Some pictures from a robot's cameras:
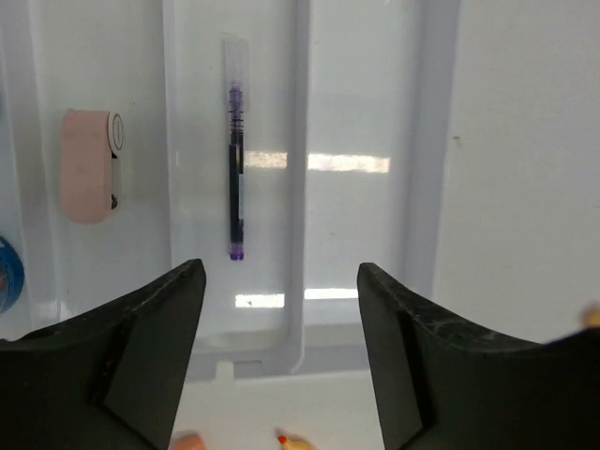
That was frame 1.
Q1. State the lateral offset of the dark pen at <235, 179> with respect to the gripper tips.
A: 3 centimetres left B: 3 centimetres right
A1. A

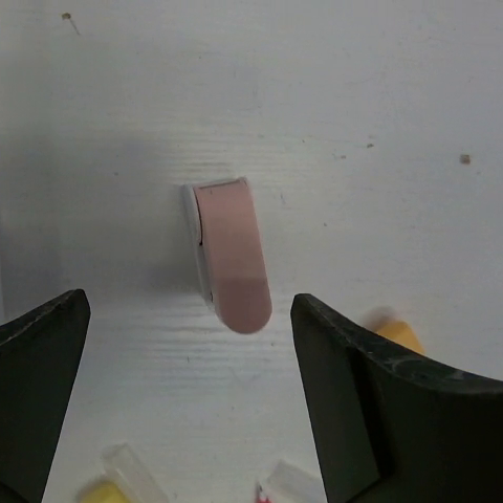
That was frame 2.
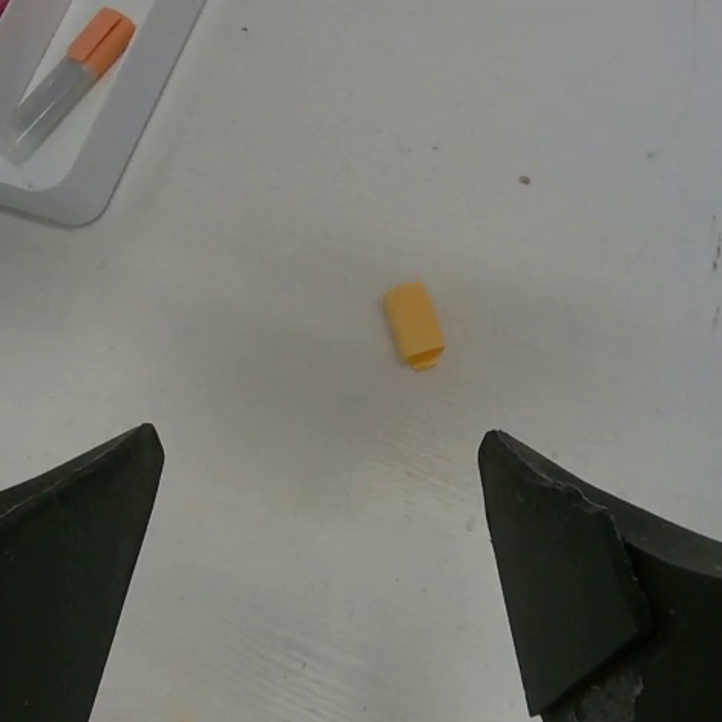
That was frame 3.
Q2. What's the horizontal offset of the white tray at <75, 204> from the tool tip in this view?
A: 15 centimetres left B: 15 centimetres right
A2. A

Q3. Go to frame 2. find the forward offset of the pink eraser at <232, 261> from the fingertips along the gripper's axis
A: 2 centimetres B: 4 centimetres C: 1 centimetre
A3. A

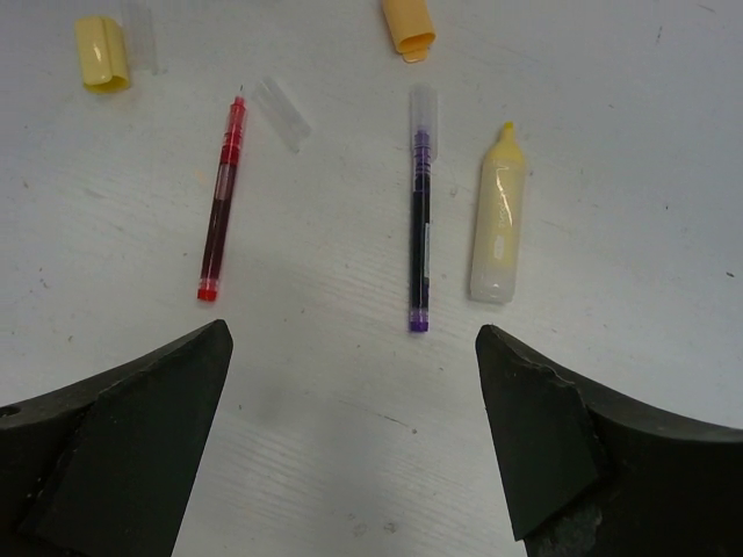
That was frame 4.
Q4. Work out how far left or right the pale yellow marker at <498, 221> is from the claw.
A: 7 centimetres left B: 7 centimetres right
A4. B

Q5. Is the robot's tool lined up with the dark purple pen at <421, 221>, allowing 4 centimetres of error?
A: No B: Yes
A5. A

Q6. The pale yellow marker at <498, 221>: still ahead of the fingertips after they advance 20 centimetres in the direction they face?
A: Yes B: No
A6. B

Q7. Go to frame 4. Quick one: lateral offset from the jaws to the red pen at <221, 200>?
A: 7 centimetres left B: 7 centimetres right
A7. A

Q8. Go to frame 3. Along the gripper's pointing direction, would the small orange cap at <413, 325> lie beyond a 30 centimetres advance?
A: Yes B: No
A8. B

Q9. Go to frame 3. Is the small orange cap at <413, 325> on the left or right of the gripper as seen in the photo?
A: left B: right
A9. B

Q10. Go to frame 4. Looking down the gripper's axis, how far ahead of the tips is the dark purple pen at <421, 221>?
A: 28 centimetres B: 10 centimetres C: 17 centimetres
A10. B

